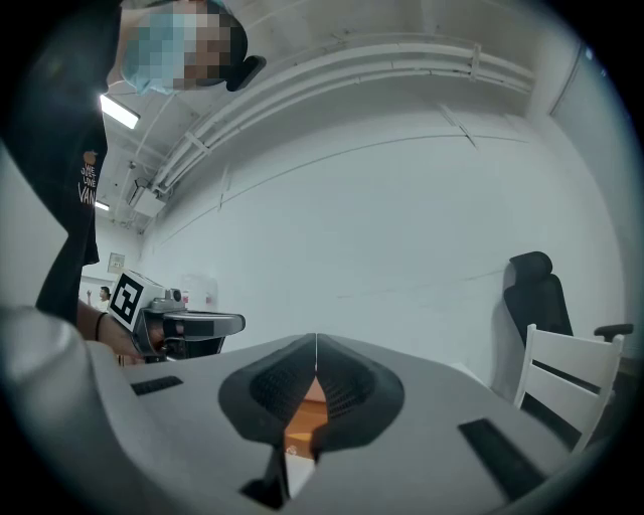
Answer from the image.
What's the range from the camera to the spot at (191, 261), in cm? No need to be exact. 144 cm
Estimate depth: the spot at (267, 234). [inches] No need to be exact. 43 in
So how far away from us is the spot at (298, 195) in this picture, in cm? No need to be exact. 108 cm
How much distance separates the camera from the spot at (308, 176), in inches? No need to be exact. 43 in
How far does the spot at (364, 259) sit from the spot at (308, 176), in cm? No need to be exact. 77 cm
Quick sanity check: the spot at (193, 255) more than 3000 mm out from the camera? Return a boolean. False
